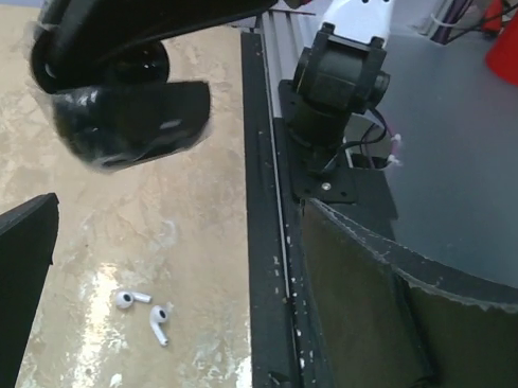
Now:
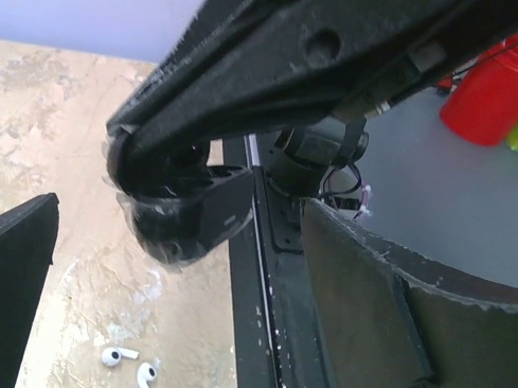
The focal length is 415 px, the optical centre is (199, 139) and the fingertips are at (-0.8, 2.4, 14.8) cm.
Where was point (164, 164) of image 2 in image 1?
[106, 74]
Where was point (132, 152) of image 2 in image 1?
[54, 52]
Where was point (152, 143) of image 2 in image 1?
[69, 38]
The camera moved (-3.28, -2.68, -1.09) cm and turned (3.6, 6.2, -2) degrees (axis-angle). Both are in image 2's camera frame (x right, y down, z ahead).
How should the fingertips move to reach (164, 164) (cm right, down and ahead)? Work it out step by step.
Match in image 1: (106, 74)
Lens distortion: small
With the camera's turn undone = (106, 74) rotated by (-3.6, -6.2, 2) degrees = (60, 95)
Disparity in x = 60 - 164 = -104 px
Pixels from centre = 60 - 199 = -139 px
Depth = (focal length · move right - pixels from centre · move ahead) / disparity = (415 · (-3.28) - (-139) · (-1.09)) / (-104) = (-1361.2 - 151.51) / (-104) = -1512.71 / (-104) = 14.5 cm
Right of the camera = (x - centre x) · depth / focal length = (164 - 199) · 14.5 / 415 = -1.2 cm
Down from the camera = (y - centre y) · depth / focal length = (164 - 139) · 14.5 / 415 = 0.9 cm
From the fingertips = (right, down, depth) - fingertips = (-1.2, 0.9, 14.5) - (-0.8, 2.4, 14.8) = (-0.4, -1.5, -0.3) cm
Between the fingers? maybe
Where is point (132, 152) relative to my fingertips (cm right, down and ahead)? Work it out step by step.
Match in image 1: (54, 52)
Lens distortion: small
With the camera's turn undone = (54, 52) rotated by (-3.6, -6.2, 2) degrees = (6, 70)
Disparity in x = 6 - 132 = -126 px
Pixels from centre = 6 - 199 = -193 px
Depth = (focal length · move right - pixels from centre · move ahead) / disparity = (415 · (-3.28) - (-193) · (-1.09)) / (-126) = (-1361.2 - 210.37) / (-126) = -1571.57 / (-126) = 12.5 cm
Right of the camera = (x - centre x) · depth / focal length = (132 - 199) · 12.5 / 415 = -2.0 cm
Down from the camera = (y - centre y) · depth / focal length = (152 - 139) · 12.5 / 415 = 0.4 cm
From the fingertips = (right, down, depth) - fingertips = (-2.0, 0.4, 12.5) - (-0.8, 2.4, 14.8) = (-1.2, -2.0, -2.3) cm
Between the fingers? no
